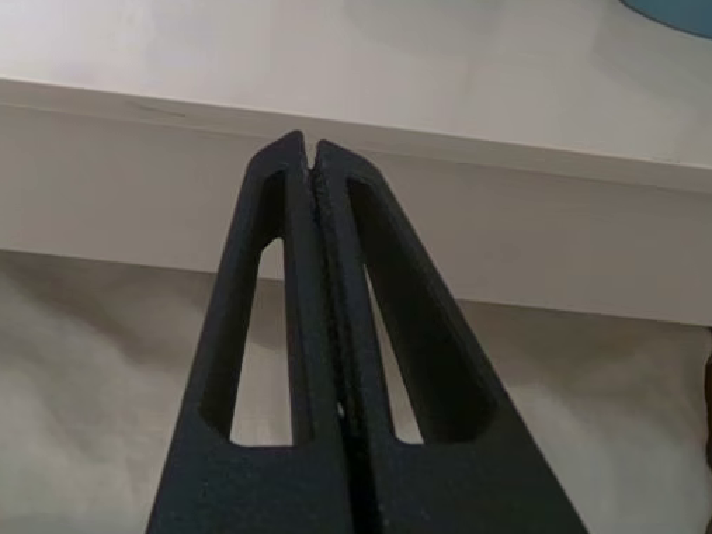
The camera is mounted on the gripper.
Q1. please estimate depth for pixel (28, 526)
A1. 71.0 centimeters

Q2. Check whether pixel (510, 291) lies at a greater depth than pixel (121, 359).
A2. no

Q3. How far are pixel (510, 291) and pixel (631, 113) from each other?
A3. 11.6 centimeters

